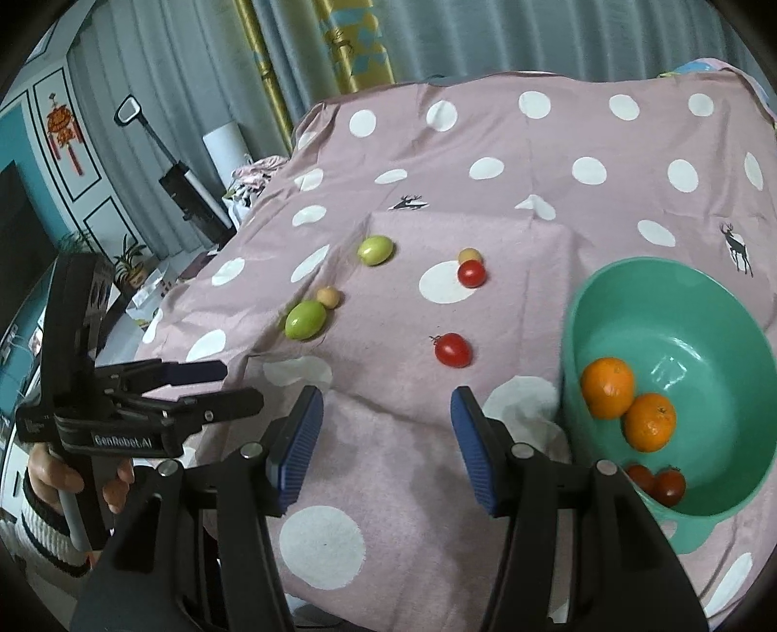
Tearing strips off a print of this image starting at its top, which of the yellow-green fruit near (376, 249) or the red tomato near (451, 349) is torn away first? Answer in JSON.

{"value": "the yellow-green fruit"}

Reading the photo row by row from the top, which of the red tomato near (451, 349) or the yellow-green fruit near (376, 249) would you reach first? Answer in JSON.

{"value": "the yellow-green fruit"}

When painting this scene from back to front, would the red tomato near (451, 349) be painted before the yellow-green fruit near (376, 249)? Answer in JSON.

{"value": "no"}

